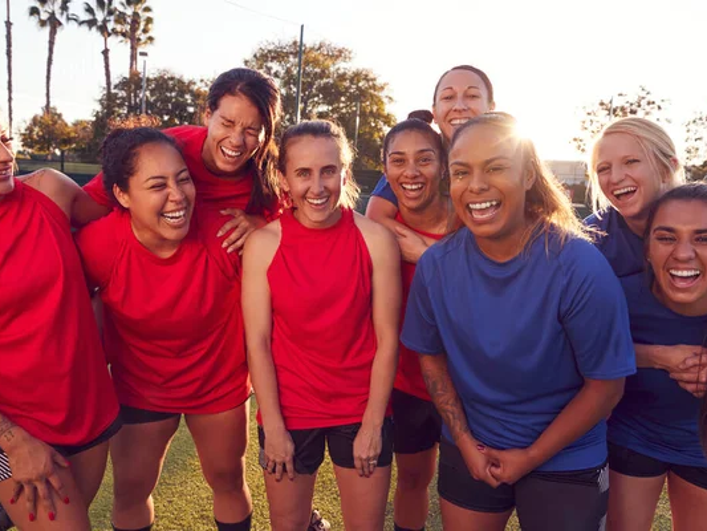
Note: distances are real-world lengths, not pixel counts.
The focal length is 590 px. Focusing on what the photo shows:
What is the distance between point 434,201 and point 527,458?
138 centimetres

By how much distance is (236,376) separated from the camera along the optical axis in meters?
3.04

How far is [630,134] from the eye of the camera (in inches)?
110

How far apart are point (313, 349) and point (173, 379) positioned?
2.55 ft

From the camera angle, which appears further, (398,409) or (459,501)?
(398,409)

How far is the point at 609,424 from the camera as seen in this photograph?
2.71 m

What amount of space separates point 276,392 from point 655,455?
5.52 ft

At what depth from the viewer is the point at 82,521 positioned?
249 cm

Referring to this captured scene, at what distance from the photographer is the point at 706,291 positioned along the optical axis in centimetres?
238

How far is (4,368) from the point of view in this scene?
2.36 m

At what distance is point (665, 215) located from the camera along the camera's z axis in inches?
95.5

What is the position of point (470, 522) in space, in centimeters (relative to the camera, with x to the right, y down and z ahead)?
(49, 108, 249)

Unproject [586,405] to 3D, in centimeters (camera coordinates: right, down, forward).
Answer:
(86, 52, 219)

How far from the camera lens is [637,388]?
256 centimetres

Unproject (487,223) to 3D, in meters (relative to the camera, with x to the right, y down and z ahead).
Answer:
(0.50, -0.16, 2.23)

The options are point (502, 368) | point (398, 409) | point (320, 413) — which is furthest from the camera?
point (398, 409)

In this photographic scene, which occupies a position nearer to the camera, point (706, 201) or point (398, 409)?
point (706, 201)

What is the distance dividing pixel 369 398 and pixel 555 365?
0.85m

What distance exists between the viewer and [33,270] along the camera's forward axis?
2.35 meters

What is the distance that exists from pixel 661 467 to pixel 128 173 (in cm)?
271

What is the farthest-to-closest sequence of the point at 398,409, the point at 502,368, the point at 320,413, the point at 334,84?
the point at 334,84 > the point at 398,409 > the point at 320,413 > the point at 502,368

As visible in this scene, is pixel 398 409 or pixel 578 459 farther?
pixel 398 409

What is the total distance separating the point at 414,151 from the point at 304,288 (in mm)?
932
